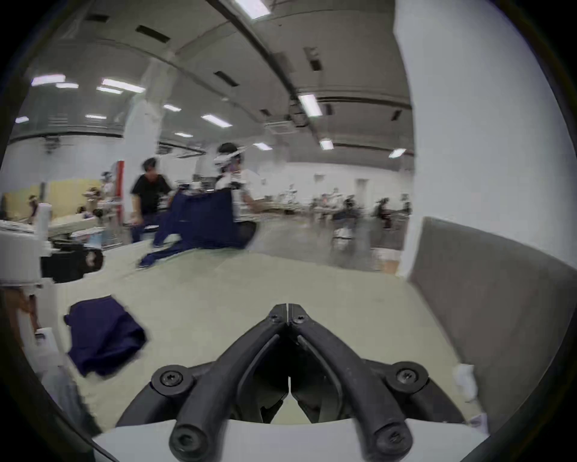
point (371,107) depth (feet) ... 18.8
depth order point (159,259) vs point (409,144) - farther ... point (409,144)
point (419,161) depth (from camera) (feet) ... 3.5
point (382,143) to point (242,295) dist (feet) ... 34.7
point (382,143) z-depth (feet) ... 26.1
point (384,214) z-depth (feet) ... 19.8
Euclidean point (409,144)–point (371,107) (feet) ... 12.3
